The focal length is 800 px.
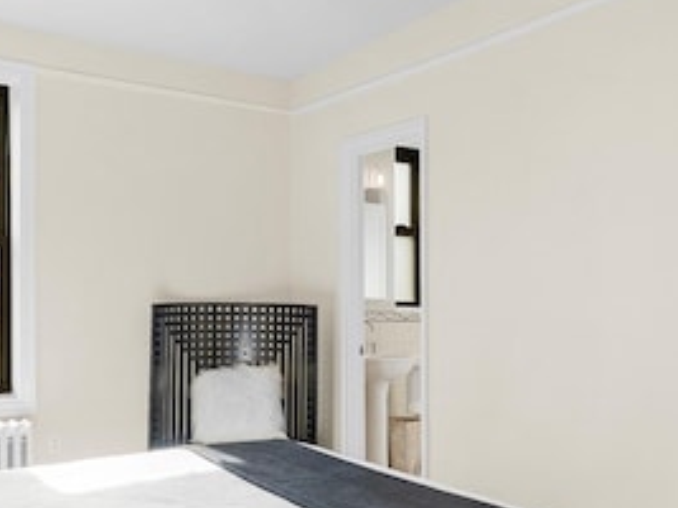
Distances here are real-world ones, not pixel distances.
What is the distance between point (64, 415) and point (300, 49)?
2370 millimetres

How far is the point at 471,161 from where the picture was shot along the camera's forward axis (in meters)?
3.80

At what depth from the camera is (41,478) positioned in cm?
257

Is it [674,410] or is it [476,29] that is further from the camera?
[476,29]

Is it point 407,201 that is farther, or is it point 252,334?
point 407,201

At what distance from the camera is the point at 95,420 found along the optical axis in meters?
4.26

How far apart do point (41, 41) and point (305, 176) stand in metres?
1.67

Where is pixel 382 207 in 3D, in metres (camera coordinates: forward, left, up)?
(5.86, -0.31, 0.34)

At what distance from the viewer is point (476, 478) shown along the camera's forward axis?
3.68 m

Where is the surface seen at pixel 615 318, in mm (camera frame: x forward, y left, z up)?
(3086, -1062, -253)

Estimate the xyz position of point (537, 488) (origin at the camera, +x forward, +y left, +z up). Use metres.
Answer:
(3.38, -0.84, -1.00)

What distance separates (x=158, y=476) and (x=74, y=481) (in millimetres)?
264

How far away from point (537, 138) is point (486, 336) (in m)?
0.91

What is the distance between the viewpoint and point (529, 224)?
3479mm

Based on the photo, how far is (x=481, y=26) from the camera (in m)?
3.77

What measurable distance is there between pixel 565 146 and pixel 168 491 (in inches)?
82.3

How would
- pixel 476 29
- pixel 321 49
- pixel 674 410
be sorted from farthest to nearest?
pixel 321 49, pixel 476 29, pixel 674 410

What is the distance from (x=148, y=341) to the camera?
4.49 meters

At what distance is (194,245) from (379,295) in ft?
5.31

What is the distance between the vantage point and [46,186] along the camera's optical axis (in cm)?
420

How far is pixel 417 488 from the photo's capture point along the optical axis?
7.93ft

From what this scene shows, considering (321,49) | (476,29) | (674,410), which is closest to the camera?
(674,410)

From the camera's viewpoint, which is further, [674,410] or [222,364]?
[222,364]
